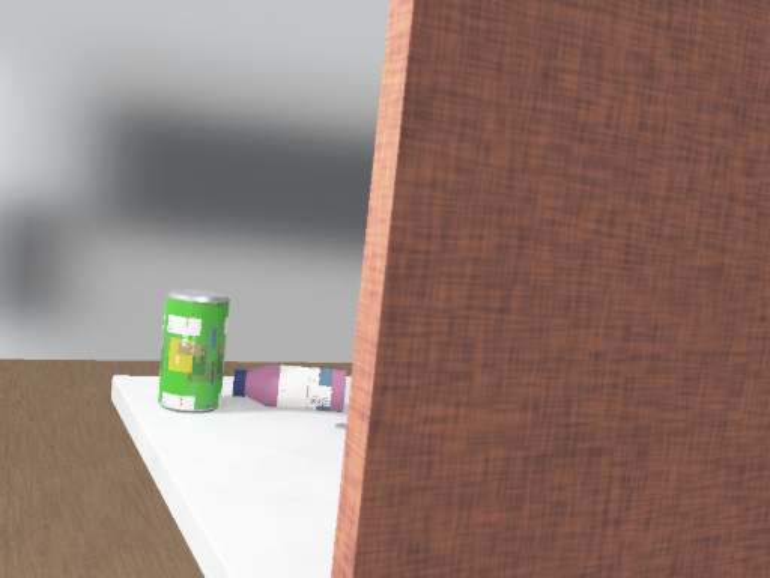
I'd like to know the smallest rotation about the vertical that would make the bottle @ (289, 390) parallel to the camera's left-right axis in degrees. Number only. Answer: 6
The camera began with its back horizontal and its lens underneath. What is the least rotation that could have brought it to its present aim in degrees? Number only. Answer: 84
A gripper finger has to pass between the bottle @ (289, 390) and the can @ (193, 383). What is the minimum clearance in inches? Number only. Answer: 0.5
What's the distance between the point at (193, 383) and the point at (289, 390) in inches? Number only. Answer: 4.1
